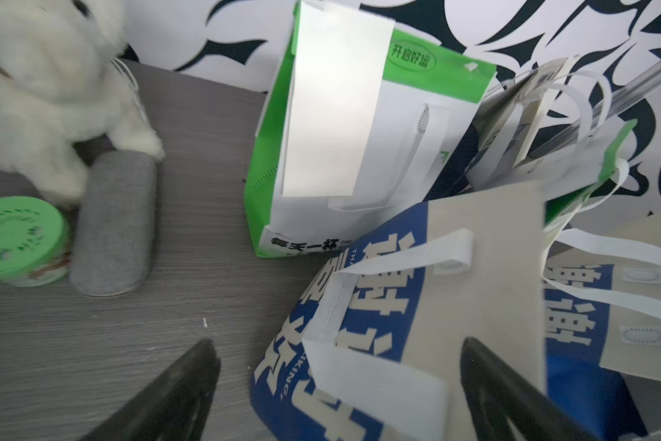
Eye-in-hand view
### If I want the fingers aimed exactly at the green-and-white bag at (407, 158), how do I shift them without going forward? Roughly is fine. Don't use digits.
Right seven centimetres, up two centimetres.

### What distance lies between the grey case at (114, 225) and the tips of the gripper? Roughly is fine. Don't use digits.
Twenty-seven centimetres.

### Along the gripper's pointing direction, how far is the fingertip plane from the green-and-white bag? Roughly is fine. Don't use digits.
Seventeen centimetres.

